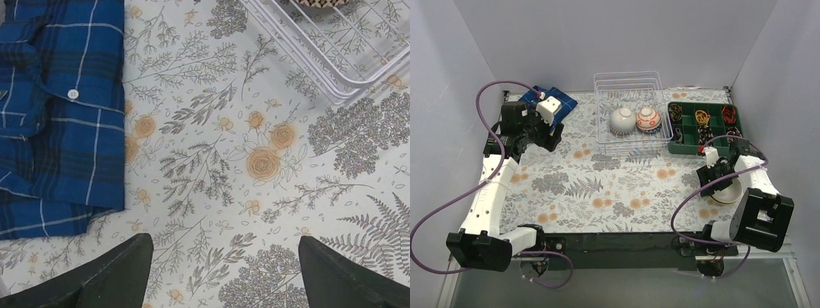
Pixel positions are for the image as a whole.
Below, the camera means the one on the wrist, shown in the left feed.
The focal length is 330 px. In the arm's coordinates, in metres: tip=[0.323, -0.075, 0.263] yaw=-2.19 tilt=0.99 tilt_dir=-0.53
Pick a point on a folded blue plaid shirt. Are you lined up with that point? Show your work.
Folded blue plaid shirt: pixel (43, 116)
Where the gripper would land if lowered vertically: (257, 239)
Offset right in the picture ≈ -0.254 m
Offset up in the picture ≈ 0.147 m
Picture right, in the arm's axes = (cos(yaw), sin(yaw)) = (cos(-2.19), sin(-2.19)) = (-0.580, -0.814)
Picture up, in the arm's axes = (-sin(yaw), cos(yaw)) = (0.814, -0.580)
Move = offset right × picture right + offset up × picture up = -0.254 × (-0.580, -0.814) + 0.147 × (0.814, -0.580) = (0.267, 0.121) m
Target = tip + move = (0.323, -0.075) + (0.267, 0.121) = (0.590, 0.046) m
Distance to move = √(0.267² + 0.121²) = 0.293 m
Lined up (within 0.02 m)? 0.293 ≥ 0.02, so no
